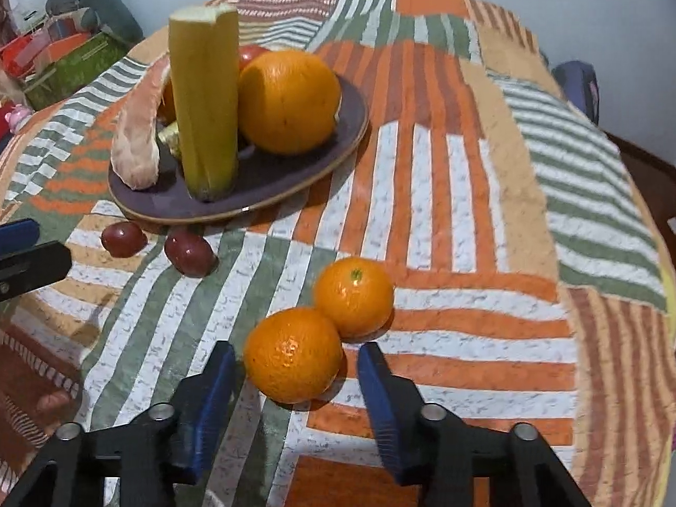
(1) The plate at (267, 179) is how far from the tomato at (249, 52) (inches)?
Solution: Roughly 5.1 inches in a straight line.
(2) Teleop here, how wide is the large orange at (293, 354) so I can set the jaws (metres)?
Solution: 0.036 metres wide.
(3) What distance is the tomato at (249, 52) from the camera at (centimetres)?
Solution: Roughly 21.7 centimetres.
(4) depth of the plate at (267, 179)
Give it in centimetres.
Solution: Estimated at 18.6 centimetres.
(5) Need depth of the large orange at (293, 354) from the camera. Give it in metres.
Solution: I'd estimate 0.107 metres.
